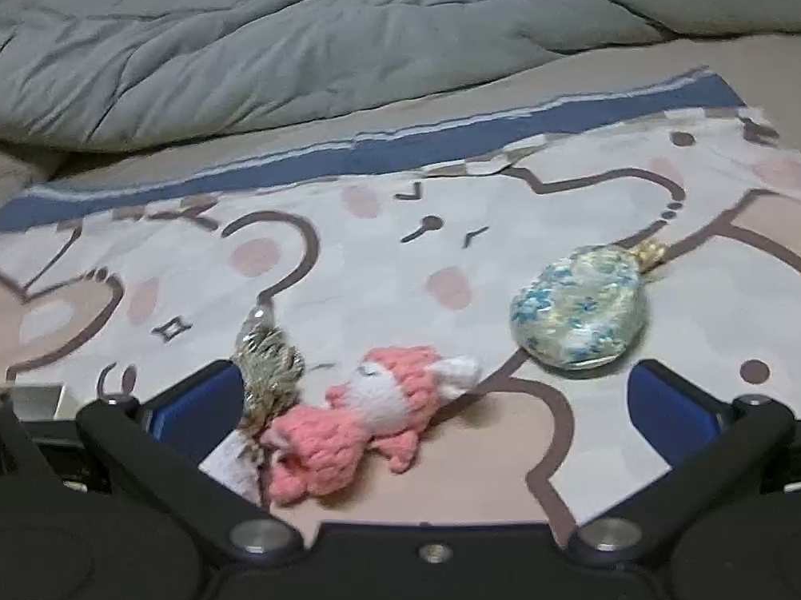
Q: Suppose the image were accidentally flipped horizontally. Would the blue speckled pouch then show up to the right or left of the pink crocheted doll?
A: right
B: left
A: B
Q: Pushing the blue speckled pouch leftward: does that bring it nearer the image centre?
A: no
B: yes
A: B
